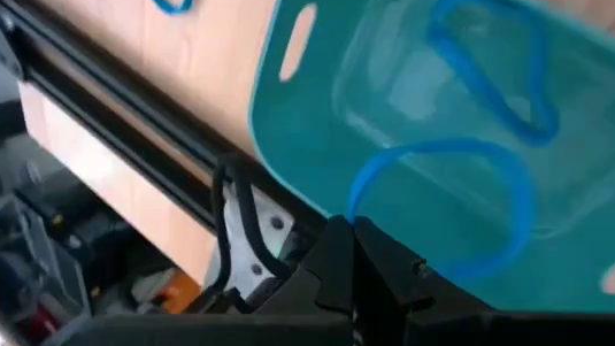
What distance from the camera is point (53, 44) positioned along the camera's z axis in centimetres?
30.2

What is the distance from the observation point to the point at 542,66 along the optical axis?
0.469ft

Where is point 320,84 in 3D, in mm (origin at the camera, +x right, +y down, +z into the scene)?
(6, -43, 183)

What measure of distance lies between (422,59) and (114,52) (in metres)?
0.24

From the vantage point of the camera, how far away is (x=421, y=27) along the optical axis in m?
0.16

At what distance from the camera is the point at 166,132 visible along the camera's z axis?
27.1 centimetres

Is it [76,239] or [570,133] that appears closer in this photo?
[570,133]

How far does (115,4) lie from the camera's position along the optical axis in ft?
0.87

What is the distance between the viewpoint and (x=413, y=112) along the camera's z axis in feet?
0.59

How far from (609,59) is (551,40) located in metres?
0.02

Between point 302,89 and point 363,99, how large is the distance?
0.04 meters

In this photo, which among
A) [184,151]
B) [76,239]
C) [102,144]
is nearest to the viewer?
[184,151]

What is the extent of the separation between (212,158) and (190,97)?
52mm

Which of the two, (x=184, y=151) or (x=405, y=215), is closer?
(x=405, y=215)

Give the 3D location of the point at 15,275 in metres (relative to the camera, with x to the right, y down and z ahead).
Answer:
(-2.381, 0.835, 3.030)

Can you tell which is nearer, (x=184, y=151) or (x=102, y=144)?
(x=184, y=151)

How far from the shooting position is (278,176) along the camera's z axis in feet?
0.53

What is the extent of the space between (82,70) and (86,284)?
1.96m

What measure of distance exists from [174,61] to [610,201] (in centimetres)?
25.9

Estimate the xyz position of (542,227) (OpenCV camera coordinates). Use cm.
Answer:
(10.9, 2.5, 17.0)

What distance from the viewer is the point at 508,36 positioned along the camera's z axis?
14.5 centimetres

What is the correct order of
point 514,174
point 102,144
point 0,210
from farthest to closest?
point 0,210, point 102,144, point 514,174

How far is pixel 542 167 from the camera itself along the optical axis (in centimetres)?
15.9
